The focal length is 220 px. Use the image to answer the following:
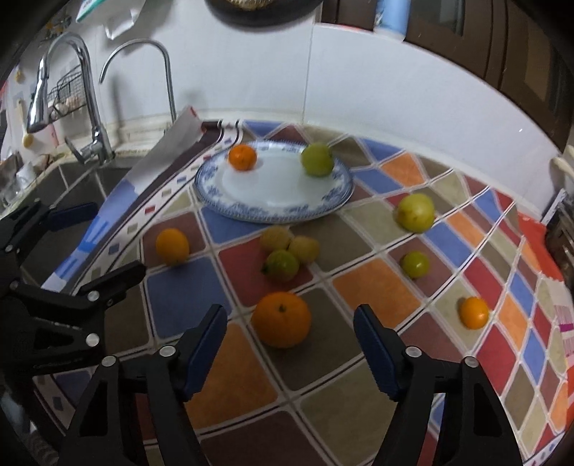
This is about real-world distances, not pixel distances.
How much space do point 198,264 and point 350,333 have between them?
0.148 meters

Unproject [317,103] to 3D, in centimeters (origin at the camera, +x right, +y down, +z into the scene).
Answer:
(5.0, -26.0, 34.0)

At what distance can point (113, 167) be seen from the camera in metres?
0.371

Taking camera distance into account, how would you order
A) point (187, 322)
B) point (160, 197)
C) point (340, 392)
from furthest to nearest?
point (160, 197), point (187, 322), point (340, 392)

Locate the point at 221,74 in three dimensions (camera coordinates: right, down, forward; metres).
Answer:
(-0.134, -0.334, 0.315)

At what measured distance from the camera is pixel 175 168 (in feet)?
1.043

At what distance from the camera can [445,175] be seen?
33.1 centimetres

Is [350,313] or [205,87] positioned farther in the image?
[205,87]

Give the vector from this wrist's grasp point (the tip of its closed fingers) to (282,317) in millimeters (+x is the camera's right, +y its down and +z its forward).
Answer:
(-6, 8, 6)

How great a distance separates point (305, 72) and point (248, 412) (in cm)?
45.7

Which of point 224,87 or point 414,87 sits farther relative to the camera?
point 224,87

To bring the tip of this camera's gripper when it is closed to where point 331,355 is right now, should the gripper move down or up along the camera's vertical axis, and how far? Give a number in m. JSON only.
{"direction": "down", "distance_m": 0.045}

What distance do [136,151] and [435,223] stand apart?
62.4 centimetres

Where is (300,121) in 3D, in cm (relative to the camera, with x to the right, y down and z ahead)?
(1.8, -23.3, 36.6)

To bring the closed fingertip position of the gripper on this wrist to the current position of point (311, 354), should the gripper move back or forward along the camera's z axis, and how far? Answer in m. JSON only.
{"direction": "forward", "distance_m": 0.021}

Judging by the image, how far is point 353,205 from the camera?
0.893 ft

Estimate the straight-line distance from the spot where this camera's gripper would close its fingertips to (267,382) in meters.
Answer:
0.061

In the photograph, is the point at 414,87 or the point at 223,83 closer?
the point at 414,87

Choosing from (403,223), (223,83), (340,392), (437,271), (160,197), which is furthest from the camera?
(223,83)

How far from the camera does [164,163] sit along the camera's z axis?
32.0 centimetres

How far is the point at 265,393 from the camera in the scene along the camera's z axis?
0.128 m

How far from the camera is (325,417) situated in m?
0.117

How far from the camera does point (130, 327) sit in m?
0.145

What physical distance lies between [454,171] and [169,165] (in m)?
0.530

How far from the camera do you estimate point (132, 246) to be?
0.203 metres

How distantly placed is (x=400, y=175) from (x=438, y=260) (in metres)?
0.192

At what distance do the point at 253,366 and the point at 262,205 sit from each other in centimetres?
17.3
